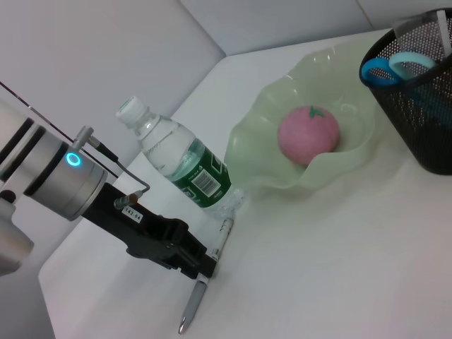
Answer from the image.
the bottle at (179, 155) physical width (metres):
0.06
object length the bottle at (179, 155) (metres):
0.18
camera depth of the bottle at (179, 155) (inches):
19
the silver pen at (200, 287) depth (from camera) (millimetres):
453
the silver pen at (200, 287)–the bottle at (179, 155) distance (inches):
6
